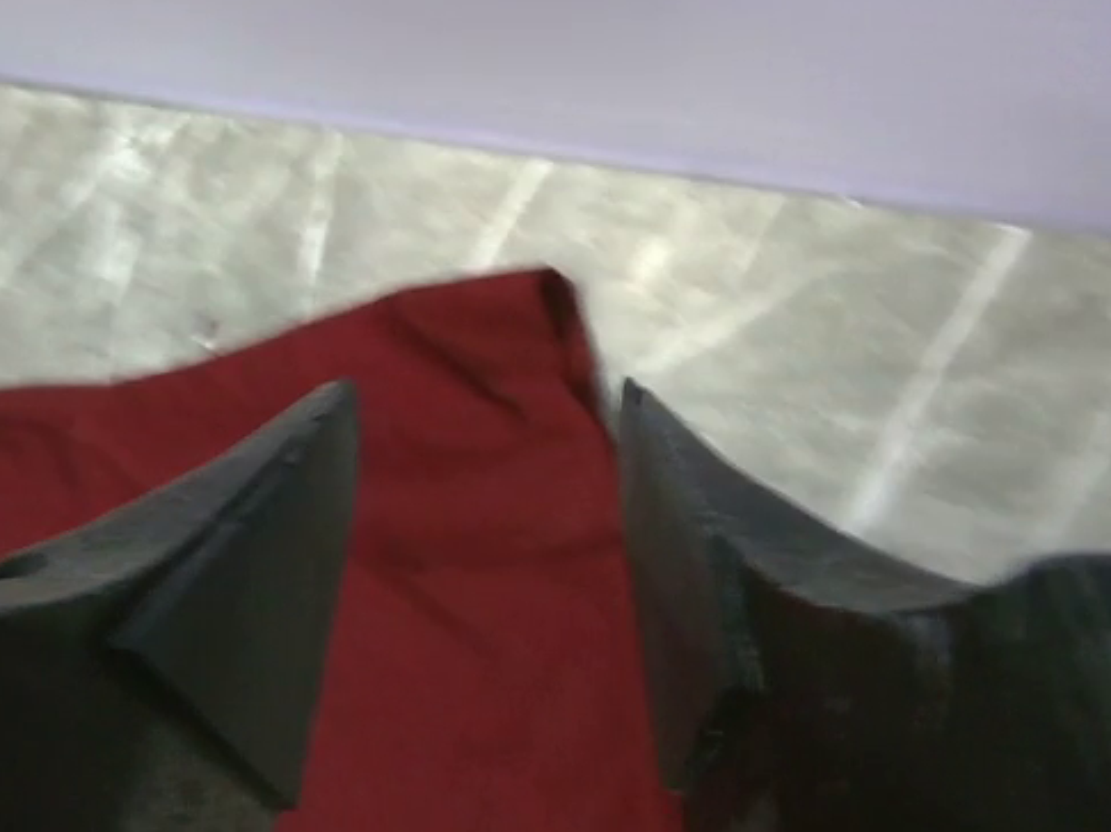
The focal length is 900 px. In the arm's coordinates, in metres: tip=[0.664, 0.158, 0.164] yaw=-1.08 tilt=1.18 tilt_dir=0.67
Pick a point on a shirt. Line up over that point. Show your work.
Shirt: pixel (110, 462)
Spot straight below the gripper: (683, 473)
Gap right in the picture: about -0.224 m
Gap up in the picture: about 0.009 m
Picture right, in the arm's axes = (cos(yaw), sin(yaw)) = (cos(-1.08), sin(-1.08)) = (0.471, -0.882)
Picture up, in the arm's axes = (-sin(yaw), cos(yaw)) = (0.882, 0.471)
Move = gap right * picture right + gap up * picture up = -0.224 * (0.471, -0.882) + 0.009 * (0.882, 0.471) = (-0.098, 0.202) m
Goal = tip + move = (0.664, 0.158) + (-0.098, 0.202) = (0.566, 0.360) m
Length of the move = sqrt((-0.098)^2 + 0.202^2) = 0.225 m
Already lined up (within 0.02 m)? 0.225 >= 0.02, so no
